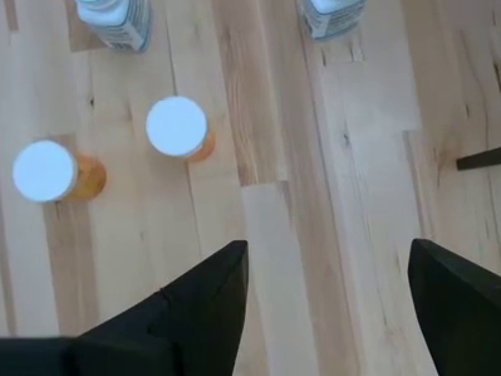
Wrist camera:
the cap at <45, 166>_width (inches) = 2
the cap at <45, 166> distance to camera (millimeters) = 298
